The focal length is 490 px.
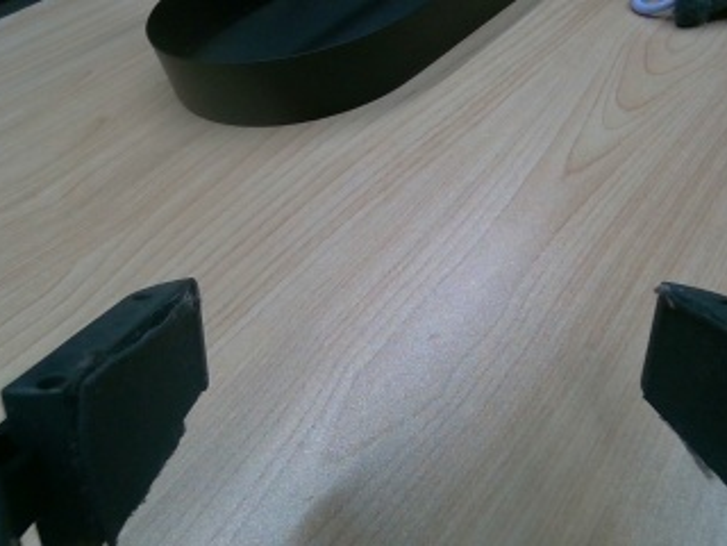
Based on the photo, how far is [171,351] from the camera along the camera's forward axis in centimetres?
8.2

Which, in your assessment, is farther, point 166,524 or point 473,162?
point 473,162

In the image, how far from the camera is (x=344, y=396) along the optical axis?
0.14m

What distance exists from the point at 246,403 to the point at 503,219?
4.00 inches

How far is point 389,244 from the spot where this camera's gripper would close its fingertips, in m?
0.06

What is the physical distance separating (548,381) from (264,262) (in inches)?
3.95

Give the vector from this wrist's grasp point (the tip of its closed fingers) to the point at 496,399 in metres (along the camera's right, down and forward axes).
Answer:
(0.022, 0.025, 0.015)

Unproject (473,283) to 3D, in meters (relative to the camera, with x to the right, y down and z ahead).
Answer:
(0.034, 0.003, 0.153)

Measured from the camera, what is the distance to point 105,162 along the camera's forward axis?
0.768ft

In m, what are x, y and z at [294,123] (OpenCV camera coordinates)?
(-0.032, -0.068, 0.227)

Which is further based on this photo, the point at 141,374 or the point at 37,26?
the point at 37,26

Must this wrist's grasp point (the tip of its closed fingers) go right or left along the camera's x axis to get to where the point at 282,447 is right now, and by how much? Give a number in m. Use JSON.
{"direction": "left", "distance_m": 0.034}

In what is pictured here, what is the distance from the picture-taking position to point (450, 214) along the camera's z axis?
0.17 m

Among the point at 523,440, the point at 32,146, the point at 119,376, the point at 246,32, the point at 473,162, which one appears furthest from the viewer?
the point at 246,32

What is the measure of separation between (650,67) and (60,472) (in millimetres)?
247

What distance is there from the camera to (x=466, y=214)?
0.563ft

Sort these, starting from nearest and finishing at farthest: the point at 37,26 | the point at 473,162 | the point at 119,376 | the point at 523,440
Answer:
the point at 119,376
the point at 523,440
the point at 473,162
the point at 37,26

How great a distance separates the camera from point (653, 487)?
108mm

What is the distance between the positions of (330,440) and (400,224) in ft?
0.26

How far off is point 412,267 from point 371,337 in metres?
0.03

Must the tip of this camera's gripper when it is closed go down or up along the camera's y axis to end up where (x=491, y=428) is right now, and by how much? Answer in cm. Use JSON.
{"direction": "down", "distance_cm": 3.2}

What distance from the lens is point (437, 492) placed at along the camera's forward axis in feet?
0.38

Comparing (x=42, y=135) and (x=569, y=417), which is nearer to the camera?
(x=569, y=417)

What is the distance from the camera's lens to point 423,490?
0.384ft

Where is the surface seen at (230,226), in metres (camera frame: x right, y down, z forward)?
(-0.050, -0.018, 0.190)

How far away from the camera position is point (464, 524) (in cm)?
11.1

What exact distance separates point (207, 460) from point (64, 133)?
0.21 metres
